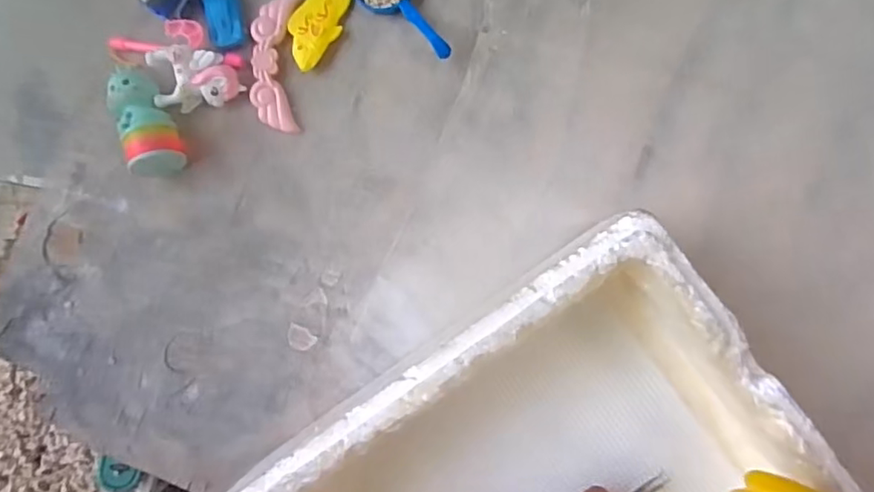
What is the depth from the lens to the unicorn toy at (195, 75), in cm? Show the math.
Edge pixels: (146, 63), (243, 64)
Real size across the view ≈ 9.9 cm
Apparent size = √((243 − 146)² + (64 − 63)²) = 97 px
Focal length ≈ 580 px
Distance = focal length × real size / apparent size = 580 × 9.9 / 97 = 59.2 cm
